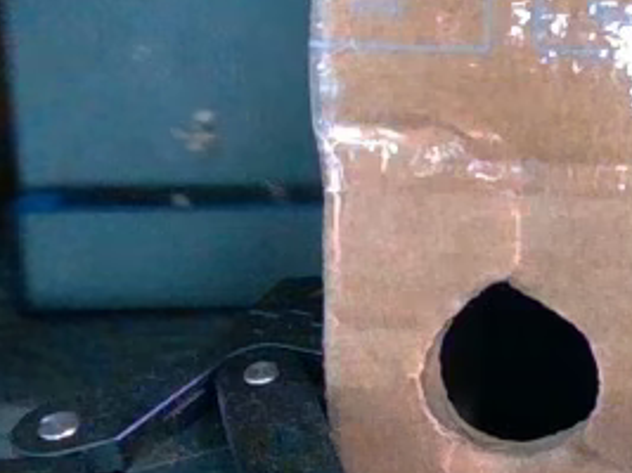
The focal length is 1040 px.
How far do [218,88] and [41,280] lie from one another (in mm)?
95

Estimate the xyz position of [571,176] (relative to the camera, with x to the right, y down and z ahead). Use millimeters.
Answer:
(26, -6, 103)

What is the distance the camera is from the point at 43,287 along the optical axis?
398 mm

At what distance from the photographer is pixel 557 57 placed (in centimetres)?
10.0

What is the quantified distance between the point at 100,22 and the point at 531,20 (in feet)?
1.026

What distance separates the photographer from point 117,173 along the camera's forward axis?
1.327 feet

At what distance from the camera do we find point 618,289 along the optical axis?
0.347 feet

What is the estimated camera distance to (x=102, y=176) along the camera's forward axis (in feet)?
1.329

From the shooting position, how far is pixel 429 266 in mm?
109

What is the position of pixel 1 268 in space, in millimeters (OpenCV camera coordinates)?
(-123, 12, 443)

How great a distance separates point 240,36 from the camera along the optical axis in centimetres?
39.0

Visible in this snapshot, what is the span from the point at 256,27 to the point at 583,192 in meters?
0.299

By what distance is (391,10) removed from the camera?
0.102m

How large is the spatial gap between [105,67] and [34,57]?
0.98 inches

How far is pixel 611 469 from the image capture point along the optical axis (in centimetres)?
11.2

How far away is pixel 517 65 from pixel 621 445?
4.4cm

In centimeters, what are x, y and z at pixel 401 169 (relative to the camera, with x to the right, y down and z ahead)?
(0.9, -0.7, 10.7)
